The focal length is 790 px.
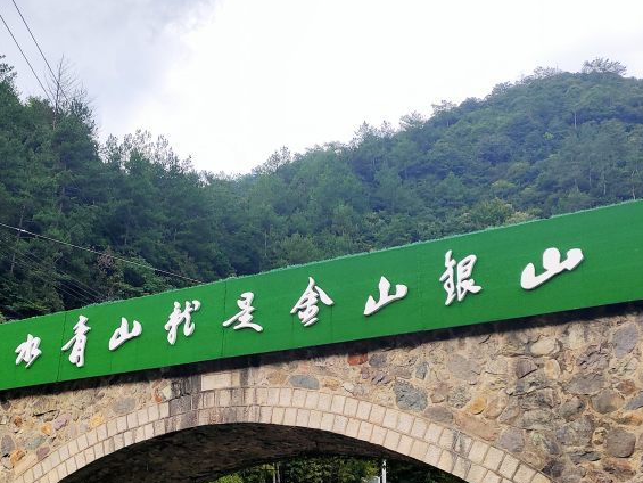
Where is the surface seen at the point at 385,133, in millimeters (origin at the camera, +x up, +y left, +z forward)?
(7614, -4458, 57696)

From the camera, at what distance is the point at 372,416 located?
716 cm

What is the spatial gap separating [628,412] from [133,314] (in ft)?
17.2

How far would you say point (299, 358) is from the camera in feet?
25.3

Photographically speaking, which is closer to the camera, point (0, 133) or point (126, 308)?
point (126, 308)

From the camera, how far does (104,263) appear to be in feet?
84.9

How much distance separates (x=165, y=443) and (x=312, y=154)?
4334cm

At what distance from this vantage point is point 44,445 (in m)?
8.97

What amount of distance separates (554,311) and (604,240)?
68 centimetres

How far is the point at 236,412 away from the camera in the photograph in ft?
25.7

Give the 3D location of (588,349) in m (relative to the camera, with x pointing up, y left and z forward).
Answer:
(-0.88, -2.16, 6.54)

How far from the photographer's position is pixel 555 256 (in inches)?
266

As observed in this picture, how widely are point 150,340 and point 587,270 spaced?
4.60 m

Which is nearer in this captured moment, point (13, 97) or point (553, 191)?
point (13, 97)

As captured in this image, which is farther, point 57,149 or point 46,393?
point 57,149

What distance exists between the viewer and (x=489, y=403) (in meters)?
6.71

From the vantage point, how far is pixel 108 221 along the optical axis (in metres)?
28.1

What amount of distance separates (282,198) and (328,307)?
3535cm

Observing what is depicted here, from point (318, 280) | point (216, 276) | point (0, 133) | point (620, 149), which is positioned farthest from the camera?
point (620, 149)

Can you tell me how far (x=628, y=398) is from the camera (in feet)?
20.7

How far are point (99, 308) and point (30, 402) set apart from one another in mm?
1584

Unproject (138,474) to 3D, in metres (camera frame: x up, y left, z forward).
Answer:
(-2.89, 2.28, 9.43)

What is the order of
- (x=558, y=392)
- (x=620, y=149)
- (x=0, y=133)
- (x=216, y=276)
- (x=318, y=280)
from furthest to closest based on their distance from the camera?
(x=620, y=149)
(x=216, y=276)
(x=0, y=133)
(x=318, y=280)
(x=558, y=392)
